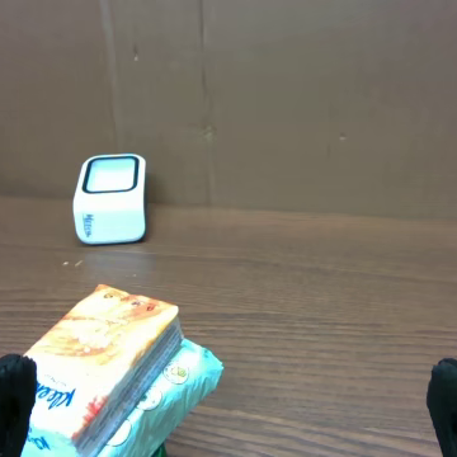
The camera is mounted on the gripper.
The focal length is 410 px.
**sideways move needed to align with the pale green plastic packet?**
Left 2.4 centimetres.

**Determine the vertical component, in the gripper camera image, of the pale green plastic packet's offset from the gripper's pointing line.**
Down 7.8 centimetres.

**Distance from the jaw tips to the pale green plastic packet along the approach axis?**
7.6 centimetres.

